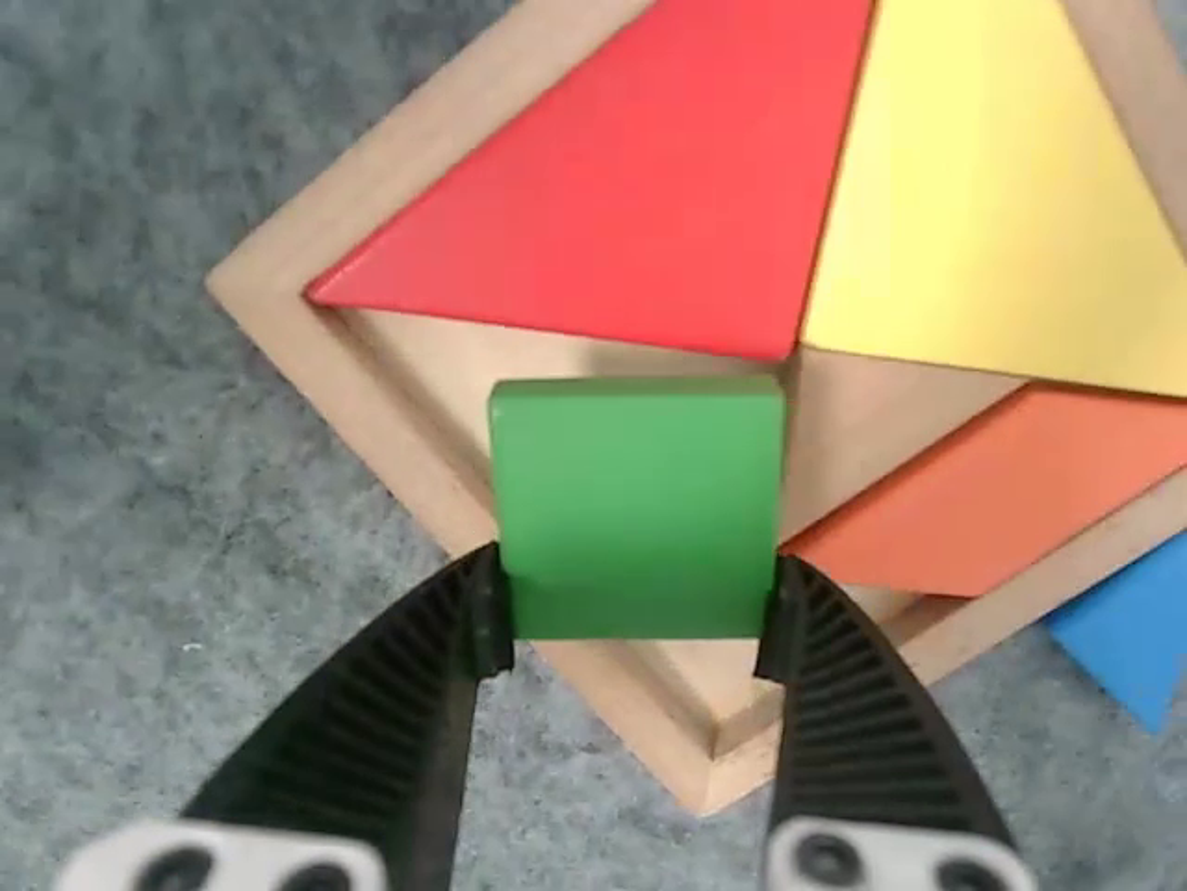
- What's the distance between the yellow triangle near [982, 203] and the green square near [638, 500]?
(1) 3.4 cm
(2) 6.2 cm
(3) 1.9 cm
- (2) 6.2 cm
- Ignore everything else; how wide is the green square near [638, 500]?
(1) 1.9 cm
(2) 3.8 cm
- (2) 3.8 cm
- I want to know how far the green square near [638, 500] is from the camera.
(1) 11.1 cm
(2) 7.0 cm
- (1) 11.1 cm
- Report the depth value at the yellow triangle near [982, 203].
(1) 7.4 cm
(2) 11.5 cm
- (2) 11.5 cm
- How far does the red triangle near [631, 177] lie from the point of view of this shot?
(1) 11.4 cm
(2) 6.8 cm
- (1) 11.4 cm
